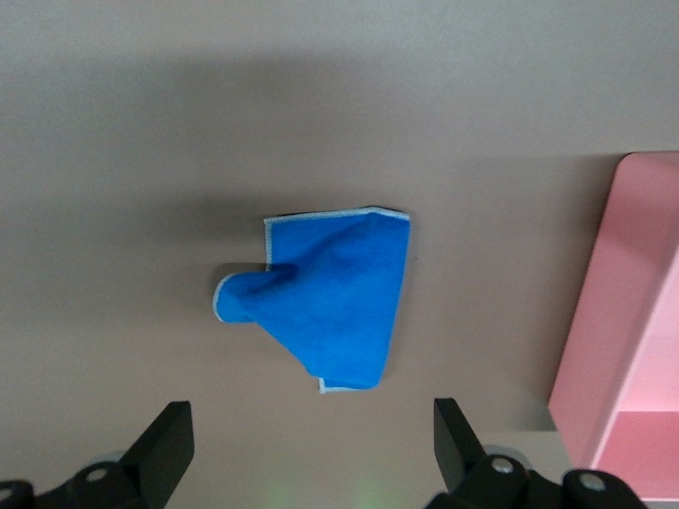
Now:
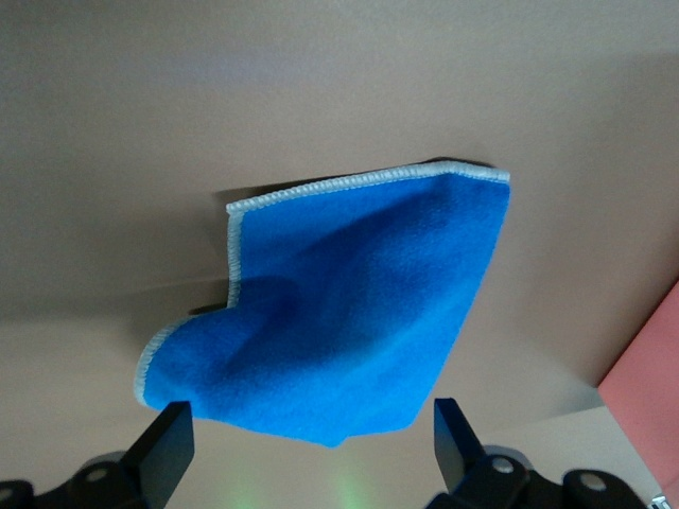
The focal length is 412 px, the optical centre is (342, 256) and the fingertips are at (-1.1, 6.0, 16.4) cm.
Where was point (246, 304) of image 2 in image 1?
[270, 272]
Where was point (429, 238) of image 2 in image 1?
[356, 242]
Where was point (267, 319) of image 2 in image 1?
[277, 276]
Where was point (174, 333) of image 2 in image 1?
[234, 277]
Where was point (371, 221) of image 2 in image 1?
[335, 235]
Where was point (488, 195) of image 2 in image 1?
[391, 224]
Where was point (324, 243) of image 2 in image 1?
[312, 246]
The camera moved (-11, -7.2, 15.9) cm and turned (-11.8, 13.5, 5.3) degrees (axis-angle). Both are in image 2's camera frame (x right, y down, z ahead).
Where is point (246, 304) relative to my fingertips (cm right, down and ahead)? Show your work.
In image 1: (270, 272)
Lens distortion: small
Without the rotation = (270, 272) rotated by (11.8, -13.5, -5.3) degrees = (160, 196)
Shift in y = 196 - 304 = -108 px
Pixels from centre = 196 - 256 = -60 px
Depth = (focal length * move down - pixels from centre * move ahead) / shift = (412 * (-7.2) - (-60) * 15.9) / (-108) = (-2966.4 - (-954)) / (-108) = -2012.4 / (-108) = 18.6 cm
Right of the camera = (x - centre x) * depth / focal length = (246 - 342) * 18.6 / 412 = -4.3 cm
Down from the camera = (y - centre y) * depth / focal length = (304 - 256) * 18.6 / 412 = 2.2 cm
Offset = (right, down, depth) - fingertips = (-4.3, 2.2, 18.6) - (-1.1, 6.0, 16.4) = (-3.2, -3.8, 2.2) cm
Would closing now pinch that exact spot? no
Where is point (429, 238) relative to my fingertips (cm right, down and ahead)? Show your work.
In image 1: (356, 242)
Lens distortion: small
Without the rotation = (356, 242) rotated by (11.8, -13.5, -5.3) degrees = (251, 157)
Shift in x = 251 - 429 = -178 px
Pixels from centre = 251 - 342 = -91 px
Depth = (focal length * move right - pixels from centre * move ahead) / shift = (412 * (-11) - (-91) * 15.9) / (-178) = (-4532 - (-1446.9)) / (-178) = -3085.1 / (-178) = 17.3 cm
Right of the camera = (x - centre x) * depth / focal length = (429 - 342) * 17.3 / 412 = 3.7 cm
Down from the camera = (y - centre y) * depth / focal length = (238 - 256) * 17.3 / 412 = -0.8 cm
Offset = (right, down, depth) - fingertips = (3.7, -0.8, 17.3) - (-1.1, 6.0, 16.4) = (4.8, -6.8, 0.9) cm
Would closing now pinch that exact spot? no
